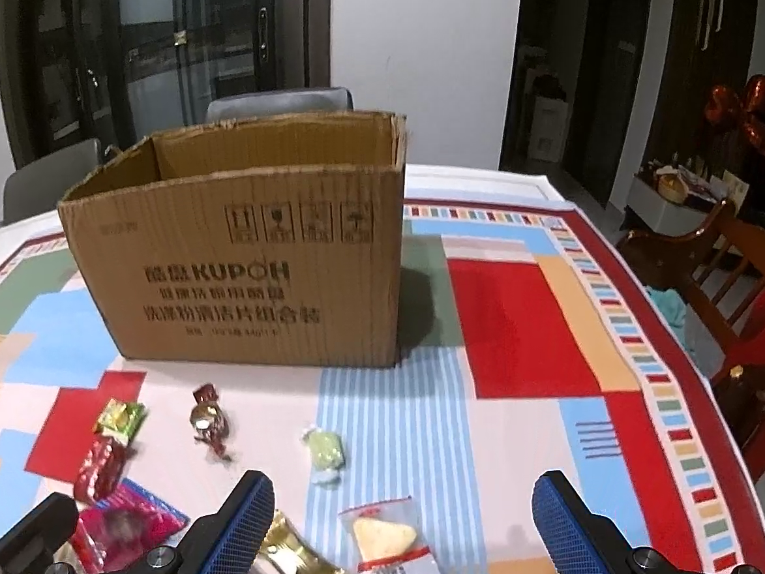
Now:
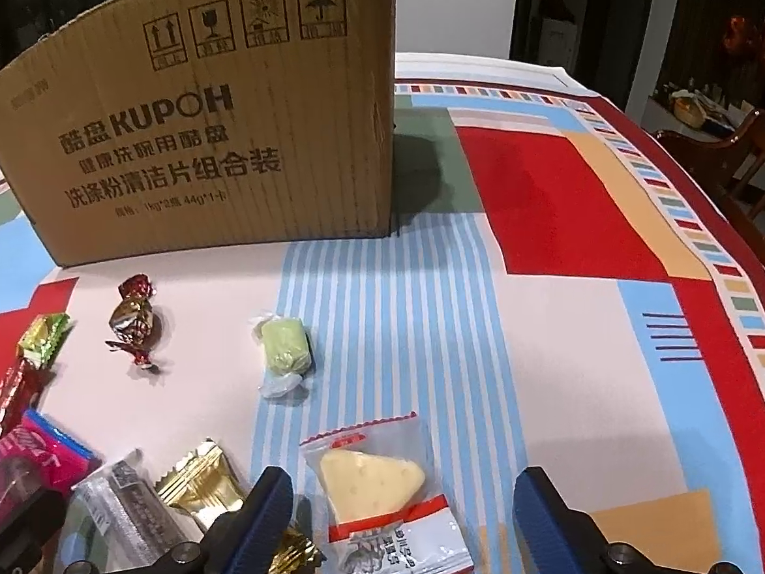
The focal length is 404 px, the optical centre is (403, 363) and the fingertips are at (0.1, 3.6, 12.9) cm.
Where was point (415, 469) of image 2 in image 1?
[411, 530]
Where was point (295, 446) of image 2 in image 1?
[334, 515]
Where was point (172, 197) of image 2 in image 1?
[235, 328]
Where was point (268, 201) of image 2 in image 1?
[309, 341]
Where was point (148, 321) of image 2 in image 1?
[221, 423]
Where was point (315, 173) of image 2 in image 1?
[345, 327]
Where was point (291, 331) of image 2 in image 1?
[331, 440]
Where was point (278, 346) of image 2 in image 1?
[322, 450]
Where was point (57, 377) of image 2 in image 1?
[139, 453]
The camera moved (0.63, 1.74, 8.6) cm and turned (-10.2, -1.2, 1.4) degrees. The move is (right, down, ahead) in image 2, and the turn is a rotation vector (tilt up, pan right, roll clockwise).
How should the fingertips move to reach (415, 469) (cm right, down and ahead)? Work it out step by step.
Same point in image 1: (411, 530)
Lens distortion: too large to triangulate
Depth ≈ 12.5 cm
Right of the camera = (x − centre x) × depth ÷ focal length = (415 − 403) × 12.5 ÷ 404 = 0.4 cm
Down from the camera = (y − centre y) × depth ÷ focal length = (469 − 363) × 12.5 ÷ 404 = 3.3 cm
From the fingertips = (right, down, depth) − fingertips = (0.4, 3.3, 12.5) − (0.1, 3.6, 12.9) = (0.3, -0.3, -0.4) cm
Between the fingers? yes
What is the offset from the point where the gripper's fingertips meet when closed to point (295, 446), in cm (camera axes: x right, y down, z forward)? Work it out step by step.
Same point in image 1: (334, 515)
Lens distortion: small
With the camera's turn undone = (334, 515) rotated by (10.2, 1.2, -1.4) degrees = (349, 438)
Disparity in x = 349 − 295 = 54 px
Pixels from centre = 349 − 403 = -54 px
Depth = (focal length × move right − pixels from centre × move ahead) ÷ disparity = (404 × 0.63 − (-54) × 8.6) ÷ 54 = (254.52 − (-464.4)) ÷ 54 = 718.92 ÷ 54 = 13.3 cm
Right of the camera ≈ -3.7 cm
Down from the camera ≈ 2.9 cm
From the fingertips = (right, down, depth) − fingertips = (-3.7, 2.9, 13.3) − (0.1, 3.6, 12.9) = (-3.8, -0.7, 0.4) cm
Between the fingers? maybe
